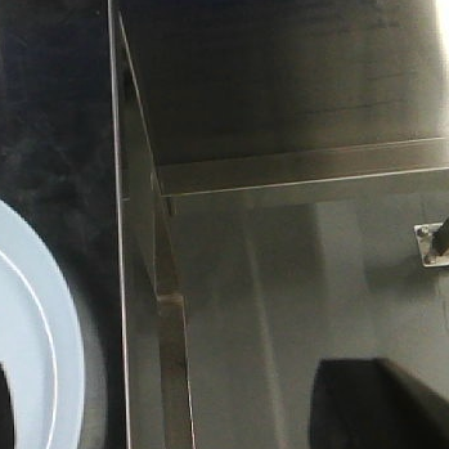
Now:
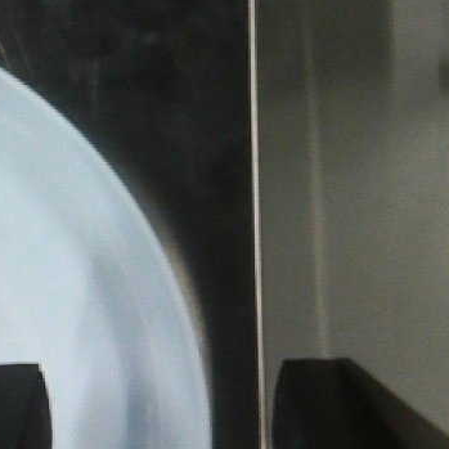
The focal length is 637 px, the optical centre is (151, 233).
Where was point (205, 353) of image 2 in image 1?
[91, 344]
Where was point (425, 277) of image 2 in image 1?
out of view
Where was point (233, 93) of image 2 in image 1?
[107, 202]
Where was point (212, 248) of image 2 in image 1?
[96, 284]
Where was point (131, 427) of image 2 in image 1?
[44, 385]
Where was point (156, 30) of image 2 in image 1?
[65, 174]
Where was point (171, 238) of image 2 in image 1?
[72, 280]
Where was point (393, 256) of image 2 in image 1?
hidden
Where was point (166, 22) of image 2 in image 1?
[71, 170]
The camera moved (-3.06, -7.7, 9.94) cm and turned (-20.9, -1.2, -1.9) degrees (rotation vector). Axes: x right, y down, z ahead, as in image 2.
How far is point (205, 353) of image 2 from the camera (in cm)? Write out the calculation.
Same point in image 1: (91, 344)
Lens distortion: small
Without the rotation = (91, 344) rotated by (20.9, 1.2, 1.9) degrees = (105, 107)
Disparity in y = 107 − 353 = -246 px
Pixels from centre = 107 − 233 = -126 px
Depth = (focal length × move down − pixels from centre × move ahead) / disparity = (637 × (-7.7) − (-126) × 9.94) / (-246) = (-4904.9 − (-1252.44)) / (-246) = -3652.46 / (-246) = 14.8 cm
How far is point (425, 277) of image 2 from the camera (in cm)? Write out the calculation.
Same point in image 1: out of view, so can't triangulate
Depth by eye ≈ 95.3 cm
